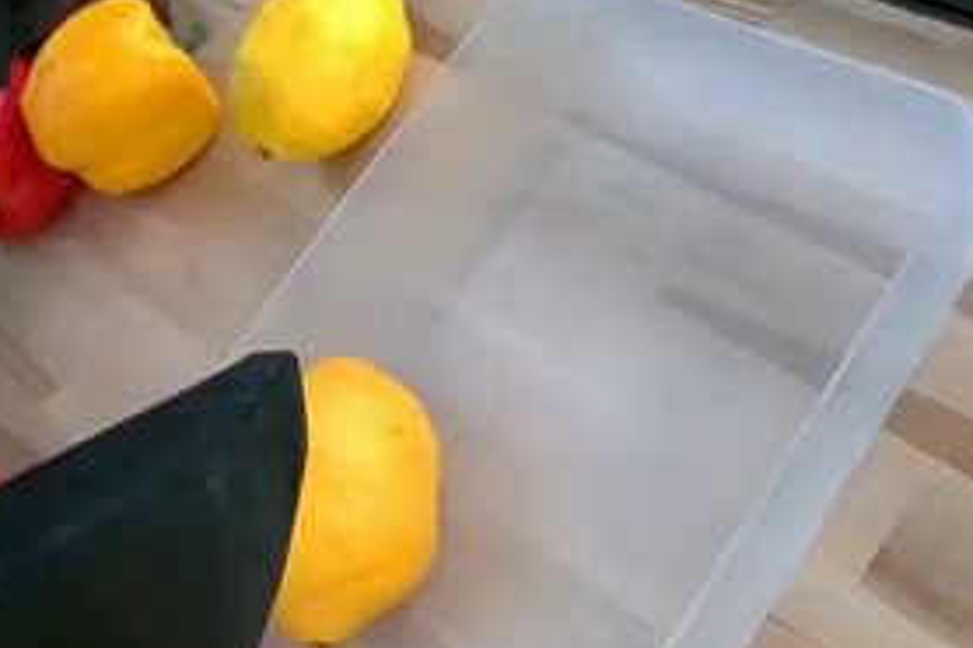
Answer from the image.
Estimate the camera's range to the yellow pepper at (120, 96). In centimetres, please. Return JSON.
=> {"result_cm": 49.3}
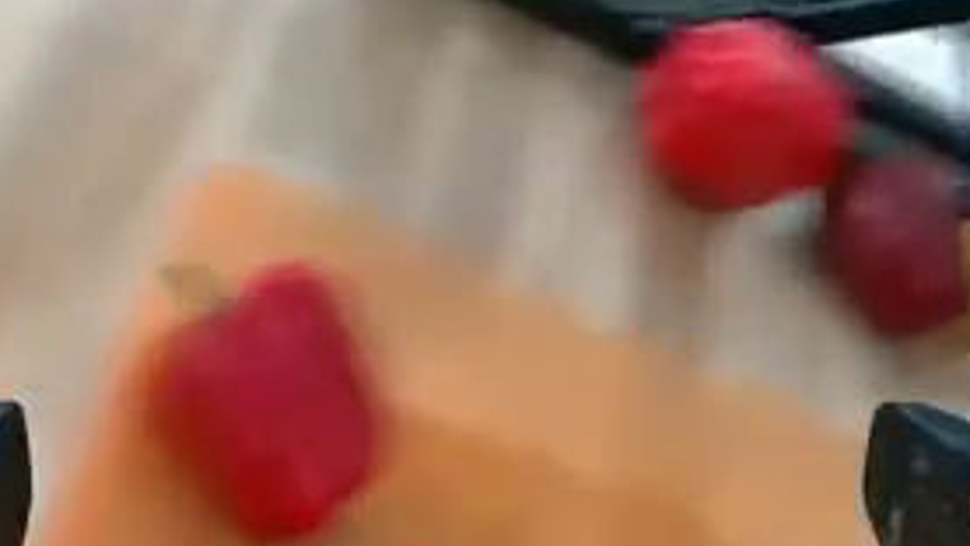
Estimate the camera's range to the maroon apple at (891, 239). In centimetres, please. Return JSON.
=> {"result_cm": 49.5}
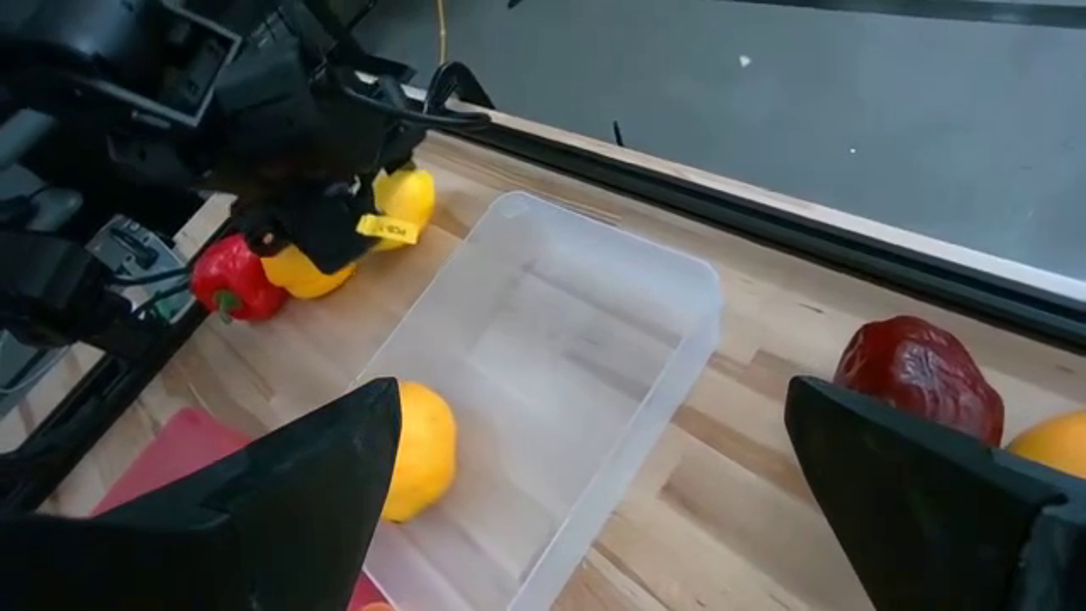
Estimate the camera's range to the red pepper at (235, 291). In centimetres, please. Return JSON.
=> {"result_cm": 51.5}
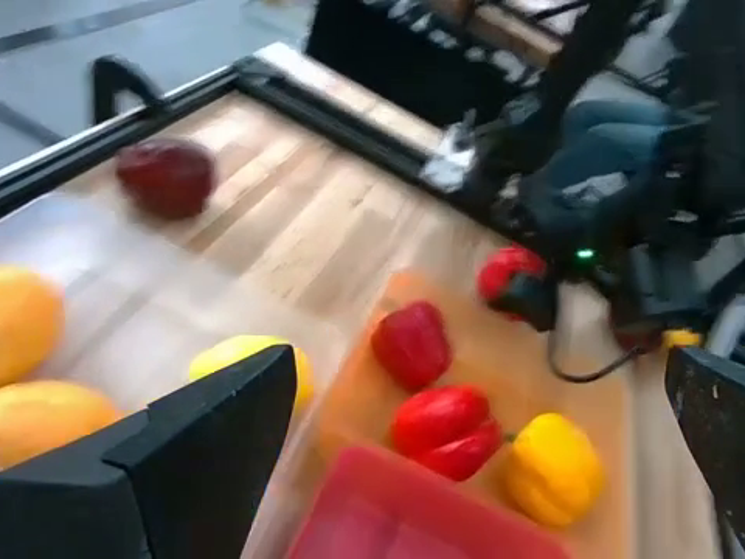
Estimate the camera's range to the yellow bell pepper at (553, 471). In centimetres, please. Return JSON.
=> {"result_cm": 40.1}
